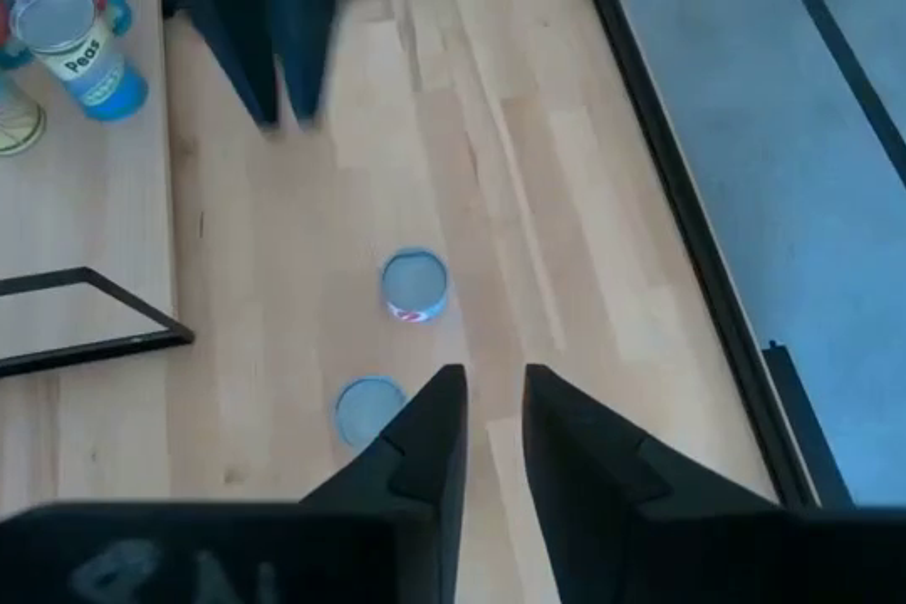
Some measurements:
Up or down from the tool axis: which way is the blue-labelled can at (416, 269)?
Shift down.
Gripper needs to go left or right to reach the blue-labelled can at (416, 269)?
Easy: left.
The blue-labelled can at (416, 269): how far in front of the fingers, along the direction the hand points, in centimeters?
39.9 centimeters from the fingertips.
